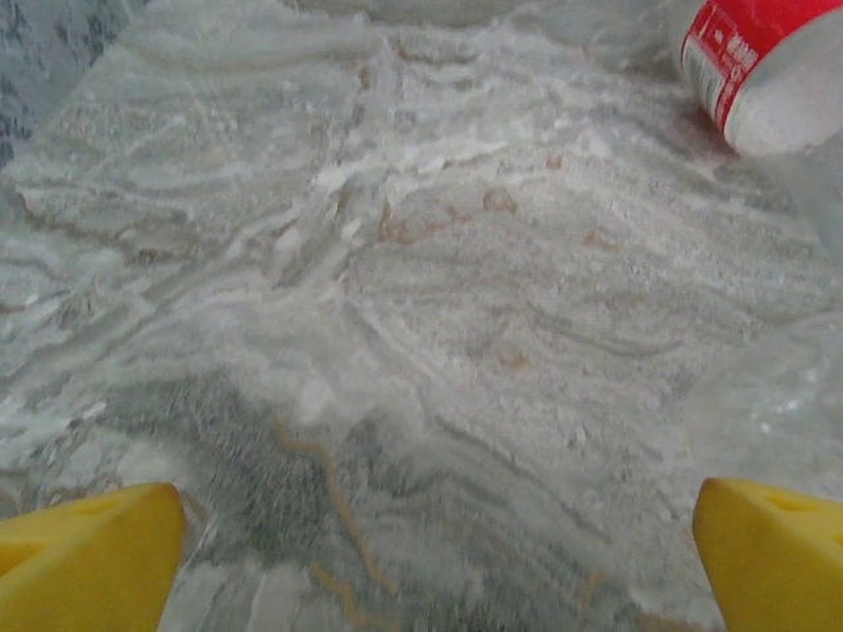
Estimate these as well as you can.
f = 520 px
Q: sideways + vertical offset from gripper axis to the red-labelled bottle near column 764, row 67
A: 0.117m right, 0.073m up
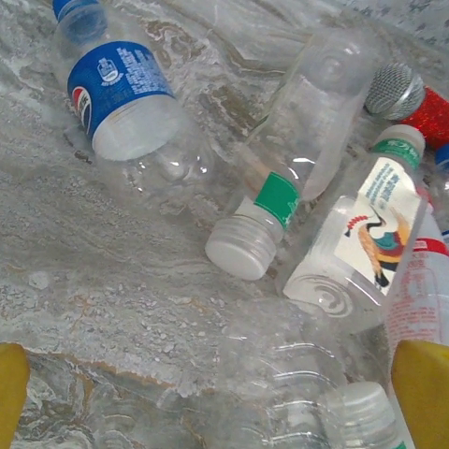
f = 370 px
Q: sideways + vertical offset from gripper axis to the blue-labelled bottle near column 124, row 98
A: 0.044m left, 0.049m up
